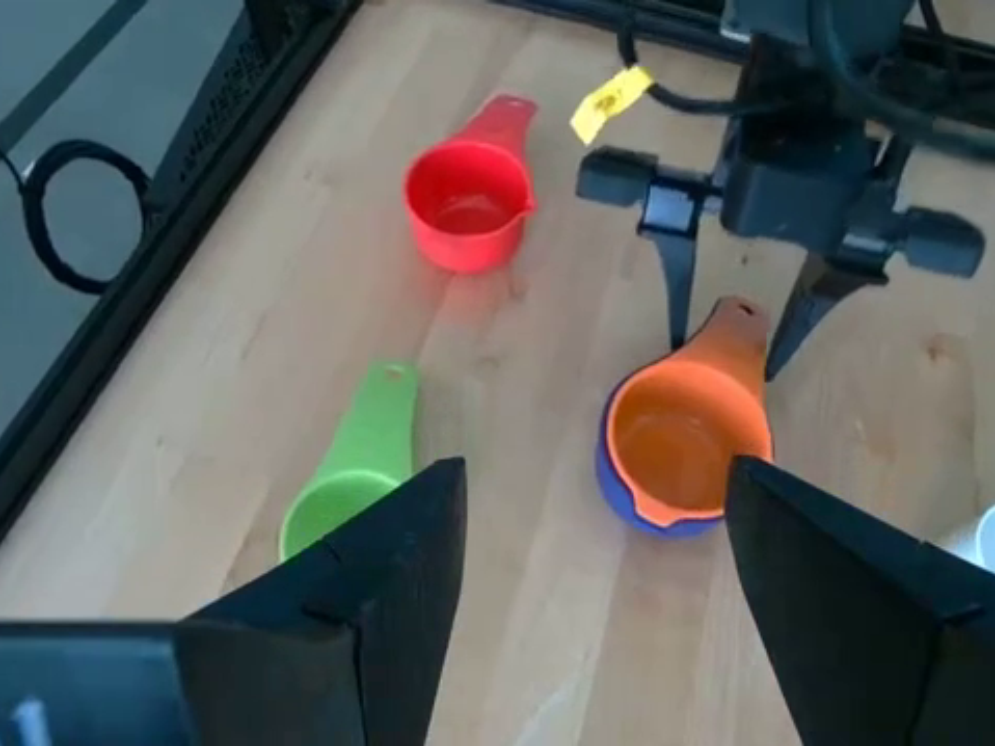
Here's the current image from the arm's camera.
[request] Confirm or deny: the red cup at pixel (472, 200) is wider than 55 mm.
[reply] Yep
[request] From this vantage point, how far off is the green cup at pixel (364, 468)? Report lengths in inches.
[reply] Around 13.0 in
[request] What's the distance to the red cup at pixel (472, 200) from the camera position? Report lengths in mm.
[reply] Around 432 mm
